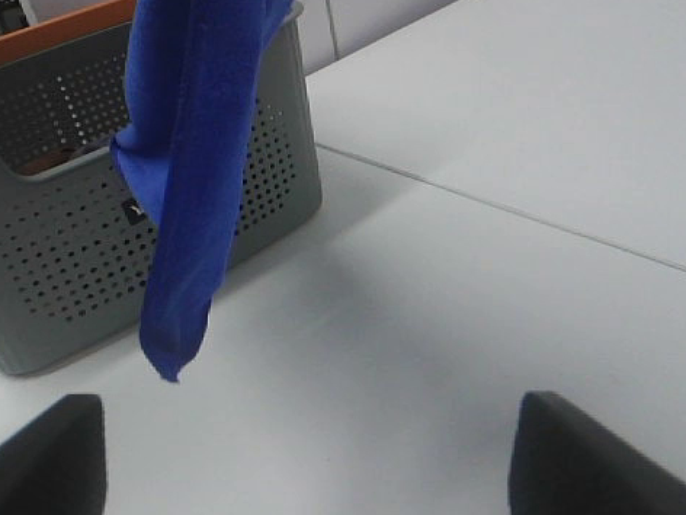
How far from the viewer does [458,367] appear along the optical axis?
489 millimetres

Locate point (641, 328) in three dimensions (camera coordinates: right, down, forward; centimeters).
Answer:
(19.7, 4.7, 49.4)

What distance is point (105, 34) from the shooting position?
0.686 meters

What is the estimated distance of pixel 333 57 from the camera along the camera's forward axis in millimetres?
1006

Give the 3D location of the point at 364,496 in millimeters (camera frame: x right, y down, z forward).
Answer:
(12, 136, 416)

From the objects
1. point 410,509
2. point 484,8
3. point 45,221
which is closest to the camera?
point 410,509

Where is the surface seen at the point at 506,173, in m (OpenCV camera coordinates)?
(0.149, -0.077, 0.677)

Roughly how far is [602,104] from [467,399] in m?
0.423

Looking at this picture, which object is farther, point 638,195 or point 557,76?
point 557,76

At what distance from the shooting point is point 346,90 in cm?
89.3

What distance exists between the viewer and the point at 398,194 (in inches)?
26.68

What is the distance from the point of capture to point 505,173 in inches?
26.65

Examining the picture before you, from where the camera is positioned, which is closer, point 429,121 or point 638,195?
point 638,195

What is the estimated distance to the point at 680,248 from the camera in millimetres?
553

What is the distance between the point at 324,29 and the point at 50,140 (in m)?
0.429

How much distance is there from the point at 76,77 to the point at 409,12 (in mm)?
545

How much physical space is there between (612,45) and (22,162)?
2.178 feet

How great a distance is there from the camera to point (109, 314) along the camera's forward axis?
0.561 meters

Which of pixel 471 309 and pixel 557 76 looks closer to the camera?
pixel 471 309

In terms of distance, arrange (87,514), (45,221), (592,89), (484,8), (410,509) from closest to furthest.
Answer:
(87,514), (410,509), (45,221), (592,89), (484,8)

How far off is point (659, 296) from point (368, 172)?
0.987 feet

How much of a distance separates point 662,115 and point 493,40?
0.293 metres

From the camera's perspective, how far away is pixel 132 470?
0.457 metres
